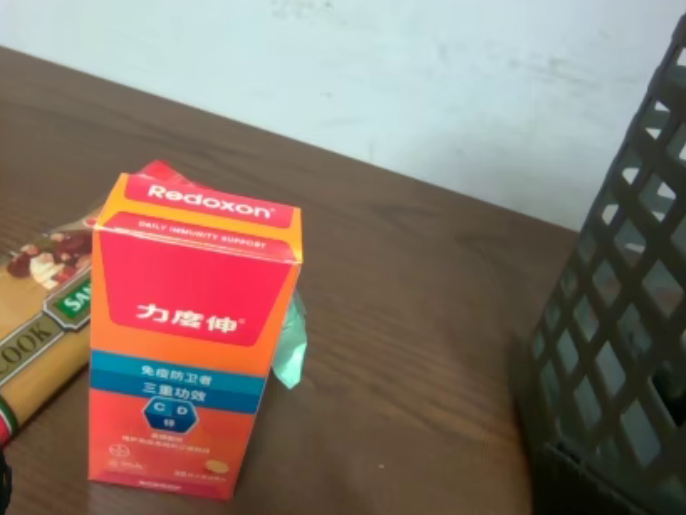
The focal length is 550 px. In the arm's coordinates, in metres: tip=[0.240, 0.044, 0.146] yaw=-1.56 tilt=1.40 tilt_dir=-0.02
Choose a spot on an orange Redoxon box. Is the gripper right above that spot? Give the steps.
Orange Redoxon box: pixel (197, 257)
Spot straight below the gripper: below the image
Gap right in the image ≈ -0.019 m
Gap up in the image ≈ 0.089 m
Image right, in the arm's axes = (cos(yaw), sin(yaw)) = (cos(-1.56), sin(-1.56)) = (0.011, -1.000)
Image up, in the arm's axes = (-sin(yaw), cos(yaw)) = (1.000, 0.011)
Move = gap right * image right + gap up * image up = -0.019 * (0.011, -1.000) + 0.089 * (1.000, 0.011) = (0.089, 0.020) m
Target = tip + move = (0.240, 0.044) + (0.089, 0.020) = (0.329, 0.064) m
Length of the move = sqrt(0.089^2 + 0.020^2) = 0.091 m
Lined up (within 0.02 m)? 0.091 >= 0.02, so no
